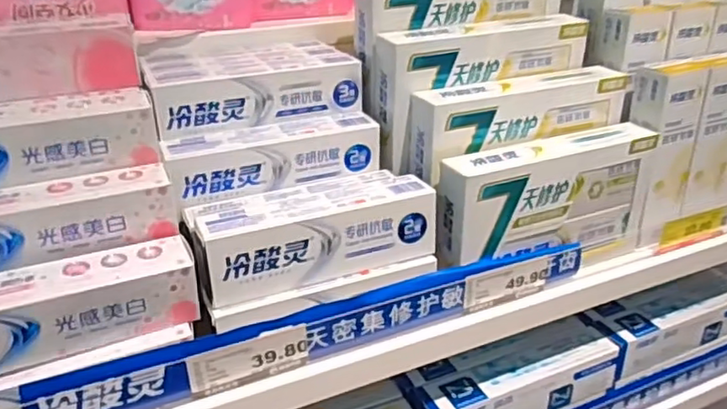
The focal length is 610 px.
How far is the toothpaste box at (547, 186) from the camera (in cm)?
57.8
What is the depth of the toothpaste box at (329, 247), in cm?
50.4
